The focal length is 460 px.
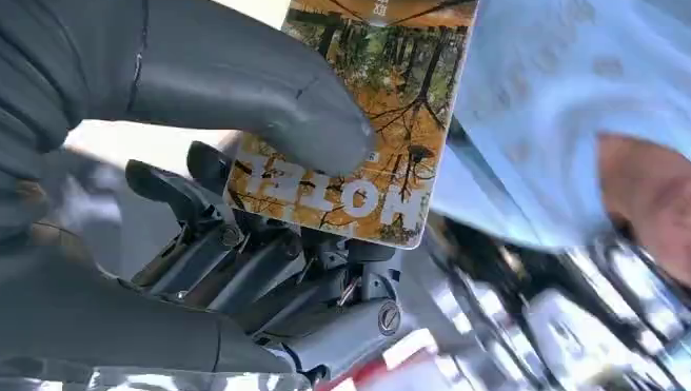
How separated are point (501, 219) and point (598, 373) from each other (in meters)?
1.201

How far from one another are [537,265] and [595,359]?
40.8cm

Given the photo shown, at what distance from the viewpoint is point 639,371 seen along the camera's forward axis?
1526mm

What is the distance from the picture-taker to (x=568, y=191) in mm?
693

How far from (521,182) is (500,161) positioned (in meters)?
0.047

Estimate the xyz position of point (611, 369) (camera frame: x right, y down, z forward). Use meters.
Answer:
(0.950, 0.621, 1.557)

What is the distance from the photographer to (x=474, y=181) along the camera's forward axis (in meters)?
0.762

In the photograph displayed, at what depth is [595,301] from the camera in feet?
5.454

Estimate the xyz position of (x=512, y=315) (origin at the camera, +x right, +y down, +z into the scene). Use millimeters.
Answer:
(692, 498, 1840)

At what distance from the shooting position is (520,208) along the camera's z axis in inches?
28.80

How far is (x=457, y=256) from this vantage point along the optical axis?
6.741 ft

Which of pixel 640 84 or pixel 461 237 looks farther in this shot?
pixel 461 237

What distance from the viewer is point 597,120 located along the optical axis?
662 mm

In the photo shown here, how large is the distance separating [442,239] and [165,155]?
176.1 centimetres

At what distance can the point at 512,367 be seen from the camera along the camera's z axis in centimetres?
181.2
